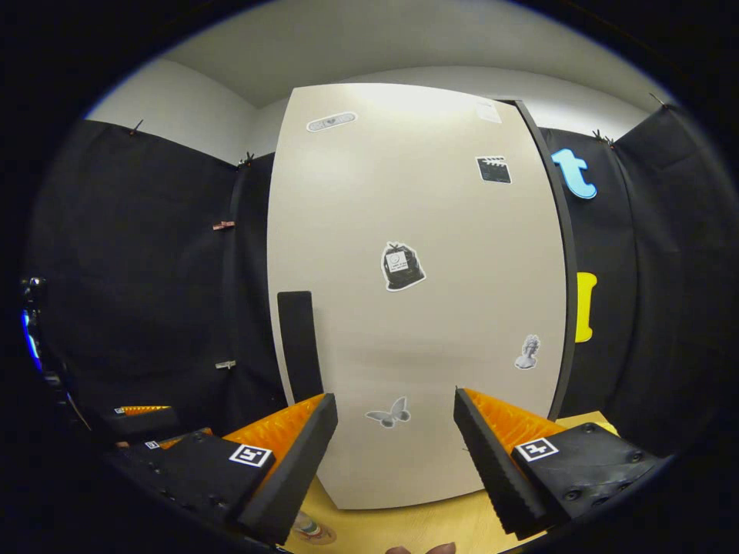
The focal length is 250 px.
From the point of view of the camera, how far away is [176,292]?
59.3 cm

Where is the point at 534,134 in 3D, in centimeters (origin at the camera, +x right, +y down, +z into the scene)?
(17.4, -18.0, 18.2)

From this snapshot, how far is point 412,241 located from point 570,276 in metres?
0.159

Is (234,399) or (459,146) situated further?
(234,399)

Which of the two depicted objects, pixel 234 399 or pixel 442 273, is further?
pixel 234 399

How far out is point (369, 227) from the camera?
21.8 cm

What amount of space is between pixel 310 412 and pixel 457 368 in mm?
140

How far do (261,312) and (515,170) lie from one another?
0.739 meters

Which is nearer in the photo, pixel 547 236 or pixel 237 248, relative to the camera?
pixel 547 236

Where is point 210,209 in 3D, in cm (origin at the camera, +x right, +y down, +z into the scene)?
(-54.1, -25.9, 68.8)

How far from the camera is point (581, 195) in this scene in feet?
1.559

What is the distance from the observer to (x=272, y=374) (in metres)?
0.715

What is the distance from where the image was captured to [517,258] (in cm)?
18.8

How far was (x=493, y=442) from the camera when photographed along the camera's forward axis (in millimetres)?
69

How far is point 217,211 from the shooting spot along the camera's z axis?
2.347 ft

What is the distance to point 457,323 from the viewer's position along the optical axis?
0.200m

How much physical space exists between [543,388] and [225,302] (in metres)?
0.869
